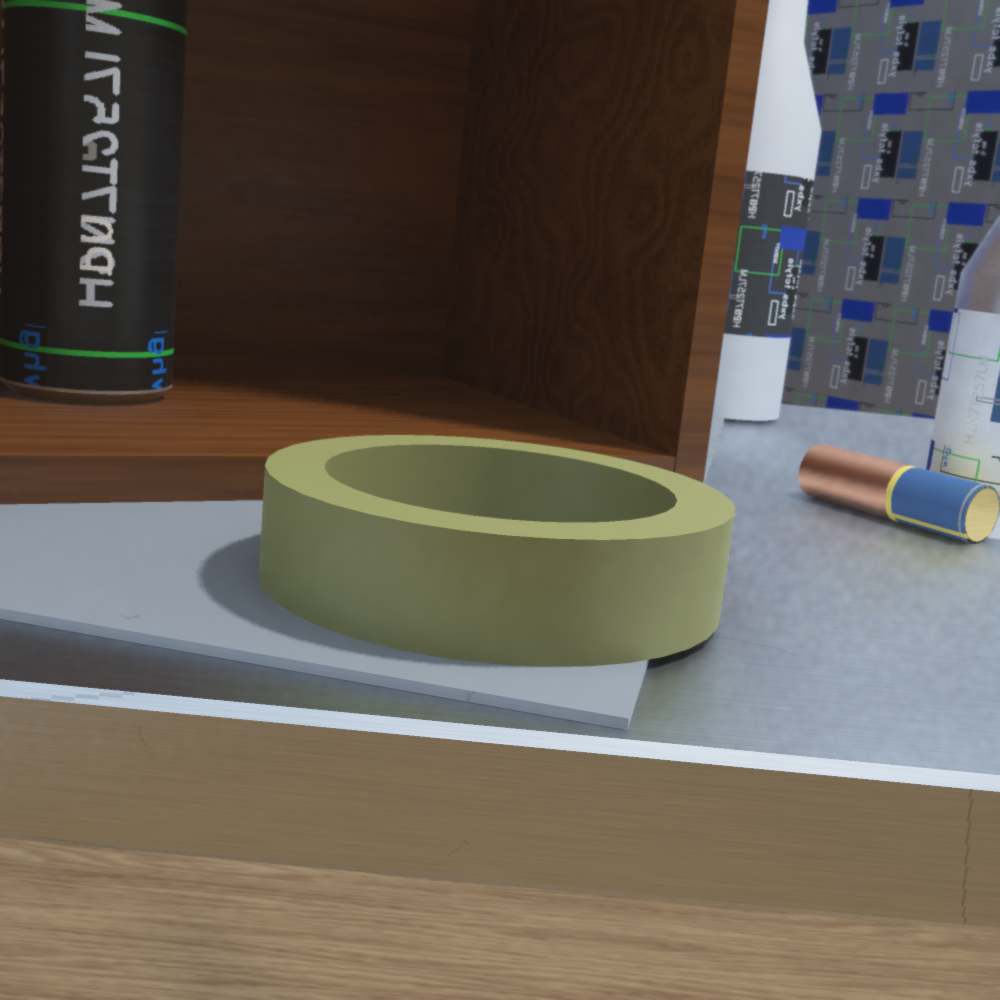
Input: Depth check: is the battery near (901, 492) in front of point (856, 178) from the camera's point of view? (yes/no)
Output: yes
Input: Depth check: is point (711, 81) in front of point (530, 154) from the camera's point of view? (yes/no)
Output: yes
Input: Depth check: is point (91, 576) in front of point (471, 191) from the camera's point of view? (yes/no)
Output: yes
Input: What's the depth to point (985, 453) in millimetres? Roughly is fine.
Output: 378
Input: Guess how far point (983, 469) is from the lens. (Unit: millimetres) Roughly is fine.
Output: 379
